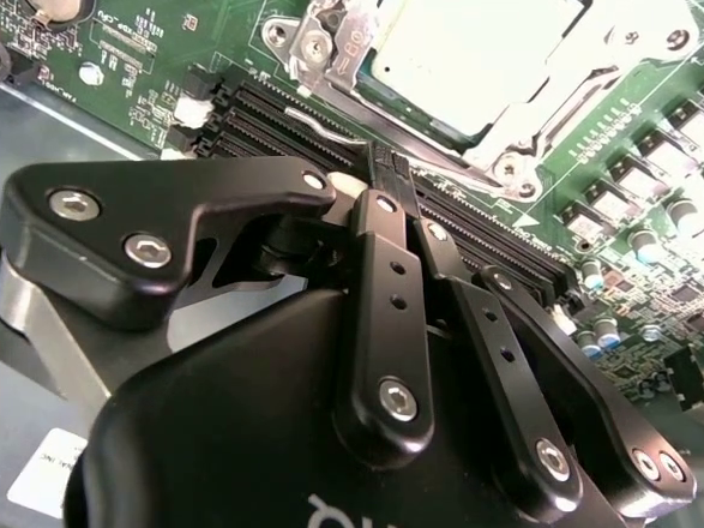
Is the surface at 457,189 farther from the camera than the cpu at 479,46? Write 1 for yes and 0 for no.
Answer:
1
